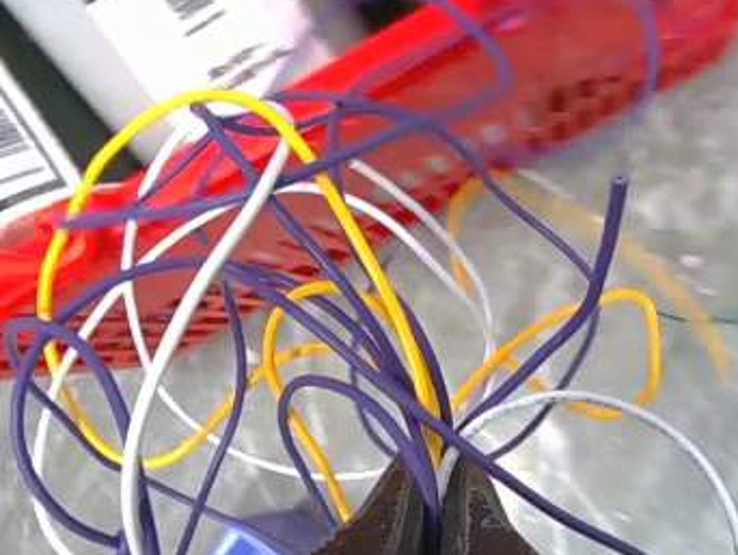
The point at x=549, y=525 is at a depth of 17.3 inches.
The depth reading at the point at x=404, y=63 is 10.2 inches.
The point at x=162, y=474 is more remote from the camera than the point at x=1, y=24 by 7.5 inches.
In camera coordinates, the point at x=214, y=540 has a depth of 19.5 inches.
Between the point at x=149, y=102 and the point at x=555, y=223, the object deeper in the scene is the point at x=555, y=223.
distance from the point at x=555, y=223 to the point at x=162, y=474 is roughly 10.8 inches
